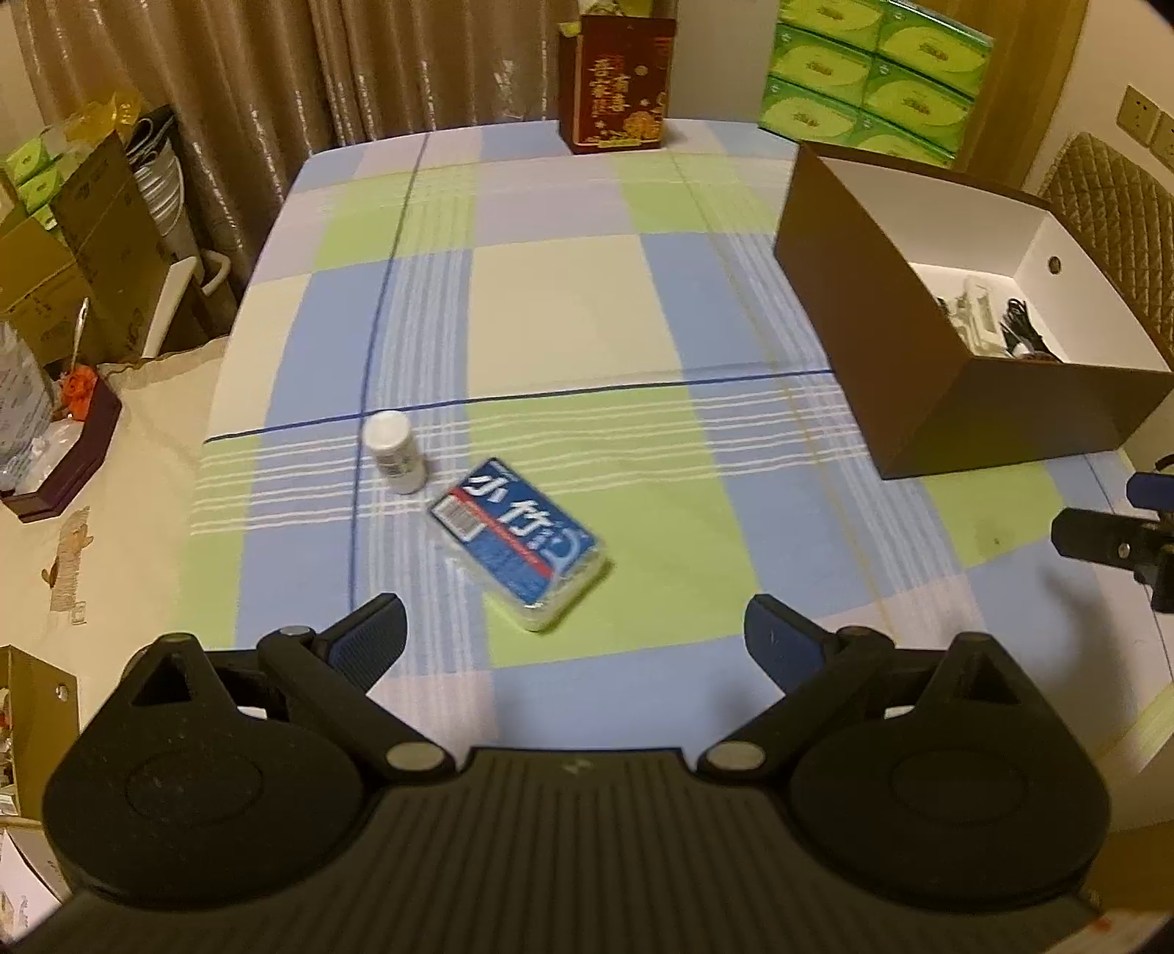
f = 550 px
Q: If a grasp were aimed at the exact centre of this view, on which side of the gripper would the small white bottle at (x=389, y=442) be, right or left?
A: left
Q: Counting pixel columns from the left edge, does the small white bottle at (x=389, y=442) come after the middle column?
A: no
